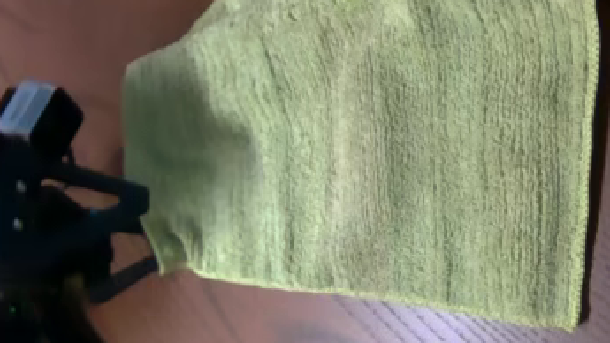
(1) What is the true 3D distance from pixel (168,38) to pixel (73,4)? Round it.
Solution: Pixel (168,38) and pixel (73,4) sit about 13 cm from each other.
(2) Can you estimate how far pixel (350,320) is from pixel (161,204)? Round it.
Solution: Pixel (161,204) and pixel (350,320) are 16 cm apart.
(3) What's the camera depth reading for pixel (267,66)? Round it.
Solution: From the viewpoint of this photo, pixel (267,66) is 32 cm away.
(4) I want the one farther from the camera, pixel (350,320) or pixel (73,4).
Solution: Of pixel (350,320) and pixel (73,4), the one farther from the camera is pixel (73,4).
